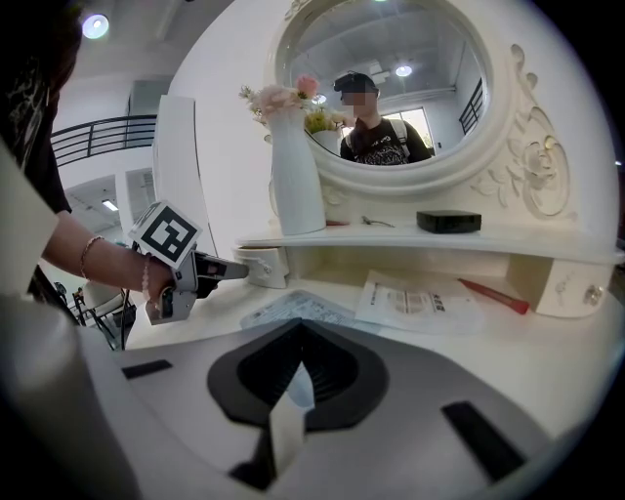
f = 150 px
distance camera to the surface at column 293, row 293: 9.4 in
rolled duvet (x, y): can't see any rolled duvet
depth reading for the surface at column 237, row 245: 12.7 in
pixel of the drawer: column 262, row 267
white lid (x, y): not in the image
